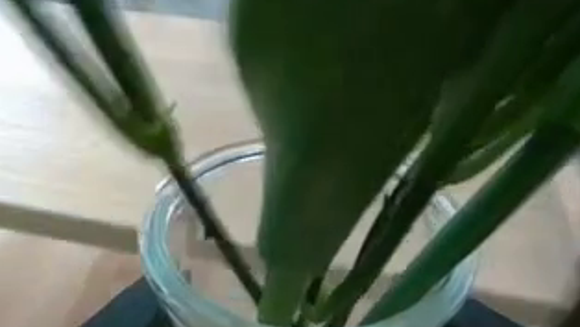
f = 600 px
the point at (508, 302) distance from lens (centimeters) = 18.1
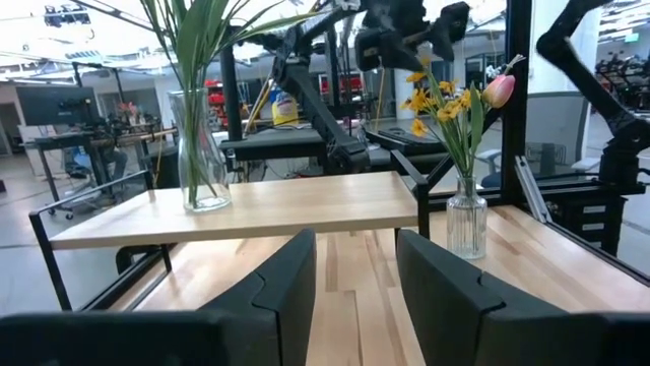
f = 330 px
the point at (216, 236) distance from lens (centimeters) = 33.7
